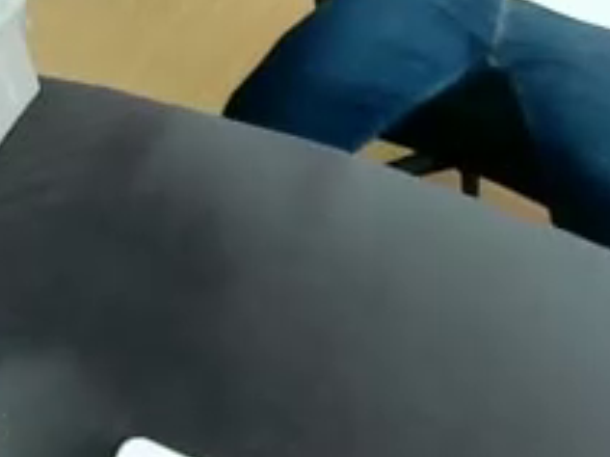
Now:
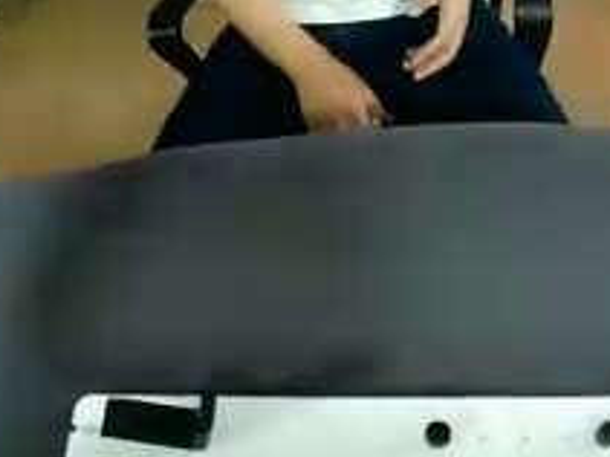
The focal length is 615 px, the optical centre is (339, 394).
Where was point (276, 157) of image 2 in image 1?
[436, 216]
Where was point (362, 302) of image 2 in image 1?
[488, 450]
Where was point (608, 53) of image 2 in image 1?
out of view
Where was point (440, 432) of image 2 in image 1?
out of view
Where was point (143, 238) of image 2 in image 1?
[250, 252]
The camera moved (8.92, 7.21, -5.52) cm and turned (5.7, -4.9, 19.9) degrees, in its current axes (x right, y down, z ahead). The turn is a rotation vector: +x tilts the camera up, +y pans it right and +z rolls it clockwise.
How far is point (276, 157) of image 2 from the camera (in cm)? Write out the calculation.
Same point in image 1: (436, 216)
Lens distortion: too large to triangulate
Estimated depth ≈ 37.3 cm
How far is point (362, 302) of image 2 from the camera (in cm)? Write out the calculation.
Same point in image 1: (488, 450)
Lens distortion: small
With the camera's turn undone = (488, 450) rotated by (-5.7, 4.9, -19.9) degrees = (567, 448)
Parallax in x = 567 - 362 = 205 px
Pixels from centre = 567 - 339 = 228 px
Depth = (focal length × move right - pixels from centre × move ahead) / parallax = (615 × 8.92 - 228 × (-5.52)) / 205 = (5485.8 - (-1258.56)) / 205 = 6744.36 / 205 = 32.9 cm
